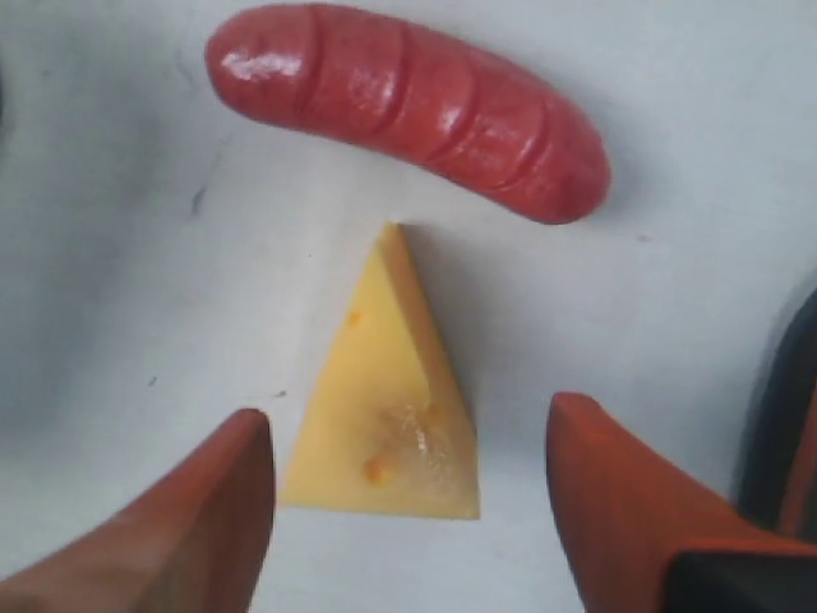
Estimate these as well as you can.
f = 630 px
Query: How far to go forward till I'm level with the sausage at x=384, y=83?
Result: It's 38 mm.
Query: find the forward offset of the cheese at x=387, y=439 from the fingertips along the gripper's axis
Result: Something like 30 mm.
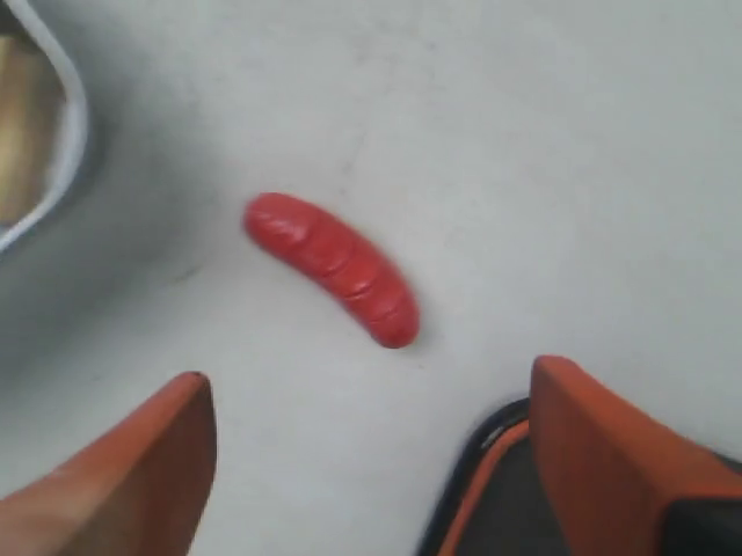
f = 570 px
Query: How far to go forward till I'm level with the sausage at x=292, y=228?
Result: It's 120 mm.
